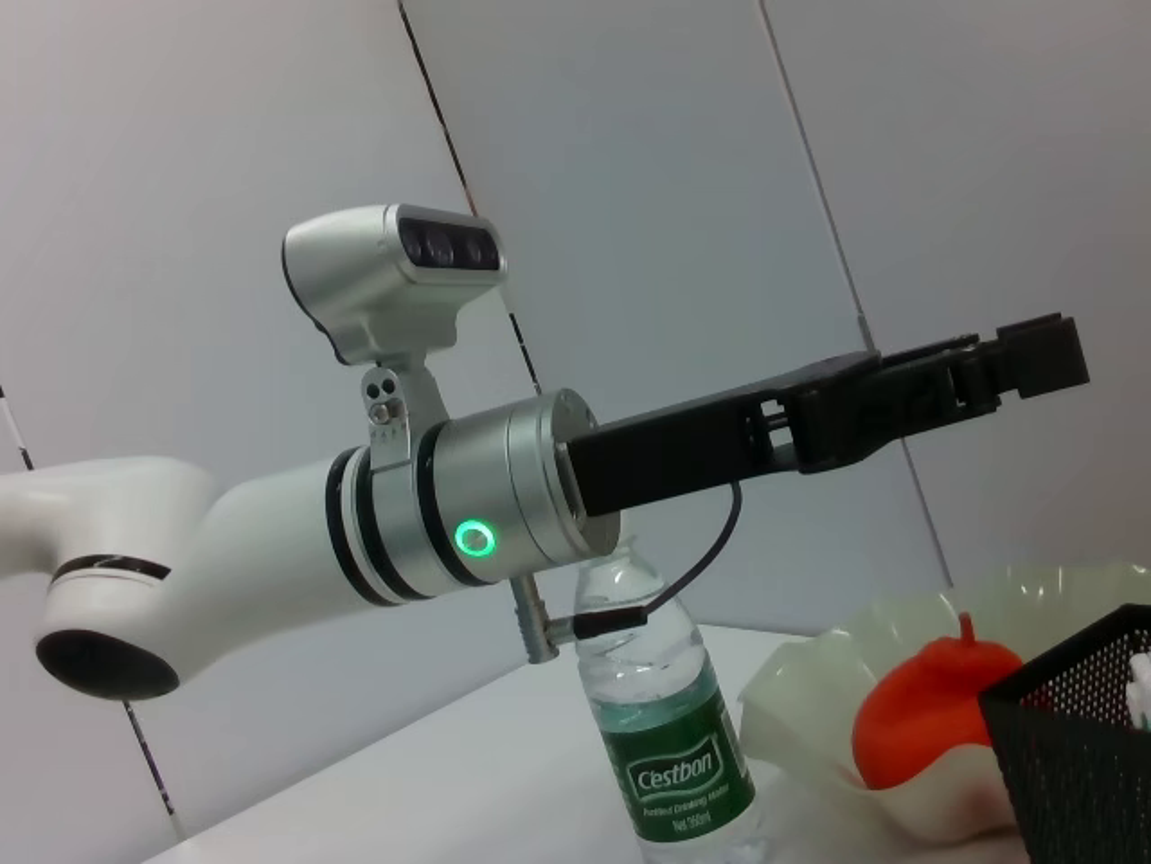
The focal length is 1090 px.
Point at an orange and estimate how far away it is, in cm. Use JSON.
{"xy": [934, 701], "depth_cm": 47.5}
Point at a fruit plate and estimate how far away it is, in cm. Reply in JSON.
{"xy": [846, 675], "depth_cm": 58.7}
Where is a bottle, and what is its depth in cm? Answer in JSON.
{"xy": [669, 737], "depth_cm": 48.2}
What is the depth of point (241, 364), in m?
0.873
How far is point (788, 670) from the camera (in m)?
0.580
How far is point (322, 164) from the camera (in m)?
0.913
